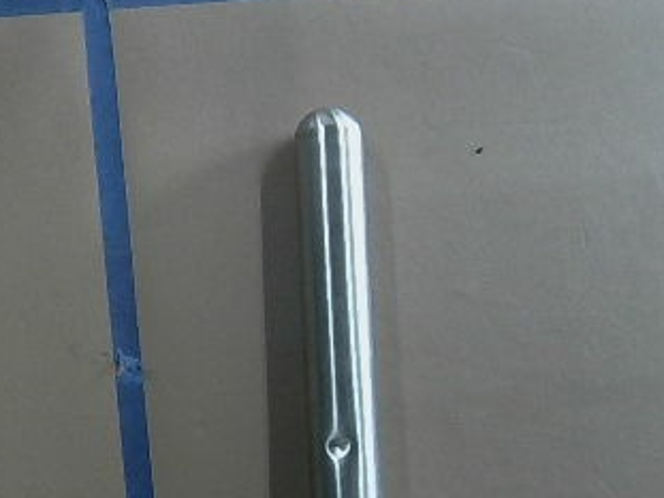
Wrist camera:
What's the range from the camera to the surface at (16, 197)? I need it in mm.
345 millimeters
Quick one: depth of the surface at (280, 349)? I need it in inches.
14 inches
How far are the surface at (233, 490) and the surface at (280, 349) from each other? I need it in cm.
5 centimeters
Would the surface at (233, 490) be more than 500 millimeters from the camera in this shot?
No
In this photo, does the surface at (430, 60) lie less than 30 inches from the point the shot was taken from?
Yes
